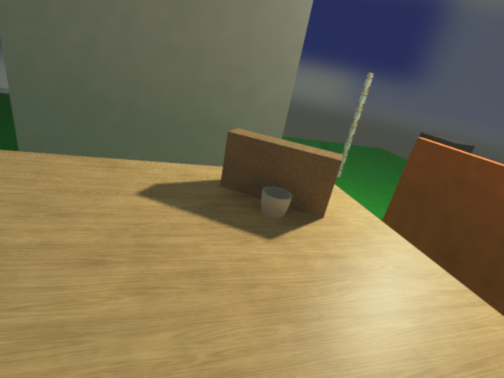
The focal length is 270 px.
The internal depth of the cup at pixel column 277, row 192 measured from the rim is 0.04 meters.
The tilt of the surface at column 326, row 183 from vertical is 0°.
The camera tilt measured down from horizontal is 23°.
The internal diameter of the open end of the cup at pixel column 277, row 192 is 0.05 meters.
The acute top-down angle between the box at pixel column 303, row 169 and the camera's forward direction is 76°.
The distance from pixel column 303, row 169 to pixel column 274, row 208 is 0.09 meters.
